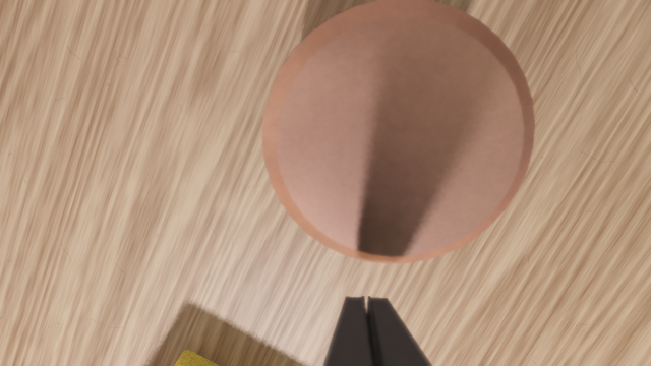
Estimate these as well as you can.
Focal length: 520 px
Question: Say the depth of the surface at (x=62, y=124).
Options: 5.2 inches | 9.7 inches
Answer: 9.7 inches

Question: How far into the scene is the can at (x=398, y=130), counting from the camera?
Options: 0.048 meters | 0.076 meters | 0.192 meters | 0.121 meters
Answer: 0.121 meters

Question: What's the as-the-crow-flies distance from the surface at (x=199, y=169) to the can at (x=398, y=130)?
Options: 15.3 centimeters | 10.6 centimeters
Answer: 15.3 centimeters

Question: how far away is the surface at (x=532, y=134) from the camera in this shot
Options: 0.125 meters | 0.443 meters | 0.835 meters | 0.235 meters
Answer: 0.125 meters

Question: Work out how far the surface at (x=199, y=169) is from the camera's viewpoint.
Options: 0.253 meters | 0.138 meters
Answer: 0.253 meters

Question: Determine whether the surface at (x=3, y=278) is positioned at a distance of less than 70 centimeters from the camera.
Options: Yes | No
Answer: Yes

